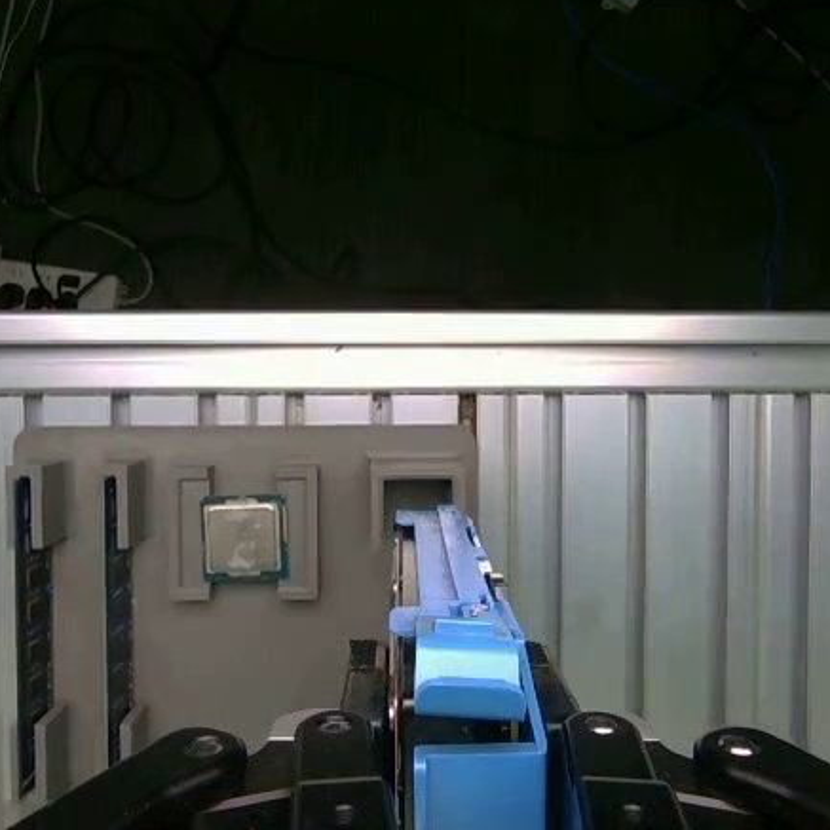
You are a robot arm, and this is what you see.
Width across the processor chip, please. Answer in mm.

around 35 mm

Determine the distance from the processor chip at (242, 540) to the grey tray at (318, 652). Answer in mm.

around 63 mm

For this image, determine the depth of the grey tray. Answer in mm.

around 338 mm

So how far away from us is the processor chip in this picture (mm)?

around 325 mm

